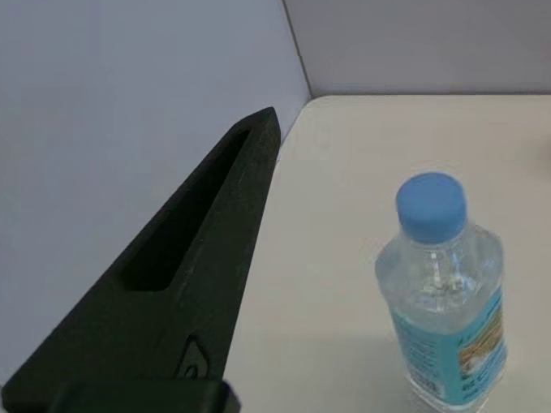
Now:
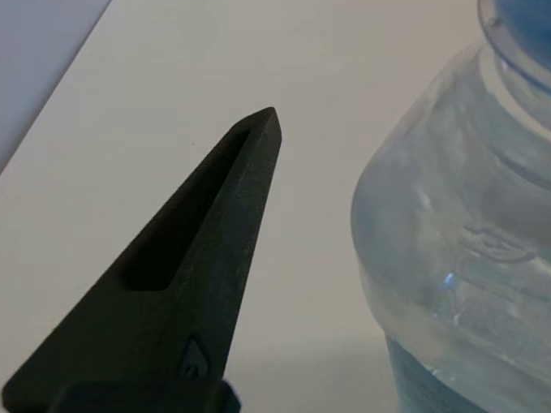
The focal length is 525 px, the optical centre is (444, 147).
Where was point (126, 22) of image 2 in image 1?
[296, 153]
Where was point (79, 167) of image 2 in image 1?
[272, 237]
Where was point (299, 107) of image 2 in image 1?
[382, 211]
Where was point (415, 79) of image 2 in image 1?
hidden
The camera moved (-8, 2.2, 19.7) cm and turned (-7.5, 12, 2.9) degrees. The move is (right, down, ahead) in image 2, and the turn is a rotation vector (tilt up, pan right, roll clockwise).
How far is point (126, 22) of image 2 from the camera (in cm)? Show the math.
Match in image 1: (296, 153)
Lens distortion: small
With the camera's turn undone = (296, 153) rotated by (7.5, -12, -2.9) degrees = (165, 92)
Shift in y = 92 - 22 = 70 px
Pixels from centre = 92 - 147 = -55 px
Depth = (focal length * move down - pixels from centre * move ahead) / shift = (525 * 2.2 - (-55) * 19.7) / 70 = (1155 - (-1083.5)) / 70 = 2238.5 / 70 = 32.0 cm
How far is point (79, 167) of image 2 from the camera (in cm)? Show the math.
Match in image 1: (272, 237)
Lens distortion: small
With the camera's turn undone = (272, 237) rotated by (7.5, -12, -2.9) degrees = (147, 185)
Shift in x = 147 - 79 = 68 px
Pixels from centre = 147 - 444 = -297 px
Depth = (focal length * move right - pixels from centre * move ahead) / shift = (525 * (-8) - (-297) * 19.7) / 68 = (-4200 - (-5850.9)) / 68 = 1650.9 / 68 = 24.3 cm
